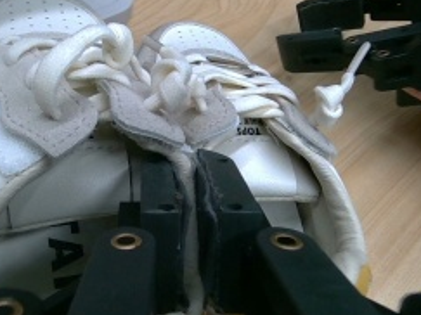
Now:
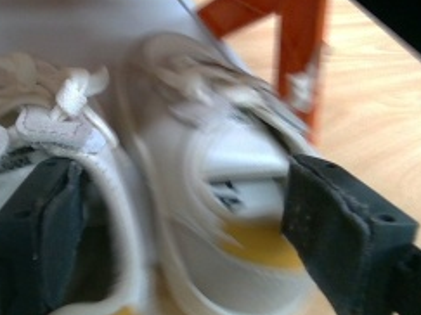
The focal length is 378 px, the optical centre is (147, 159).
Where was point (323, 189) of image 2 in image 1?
on the gripper
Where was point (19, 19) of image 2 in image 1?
out of view
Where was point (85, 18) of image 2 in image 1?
out of view
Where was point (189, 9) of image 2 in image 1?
out of view
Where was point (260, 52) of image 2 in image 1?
out of view
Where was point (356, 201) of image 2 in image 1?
on the gripper
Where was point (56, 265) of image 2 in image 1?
on the gripper
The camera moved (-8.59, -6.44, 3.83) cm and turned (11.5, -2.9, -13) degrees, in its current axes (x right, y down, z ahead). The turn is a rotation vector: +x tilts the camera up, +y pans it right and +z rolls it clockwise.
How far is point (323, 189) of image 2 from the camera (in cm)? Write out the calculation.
Match in image 1: it moves with the camera, so can't triangulate
Depth by eye: about 8.6 cm
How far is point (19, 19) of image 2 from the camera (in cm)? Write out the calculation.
Match in image 1: out of view, so can't triangulate
Depth by eye: about 24.5 cm
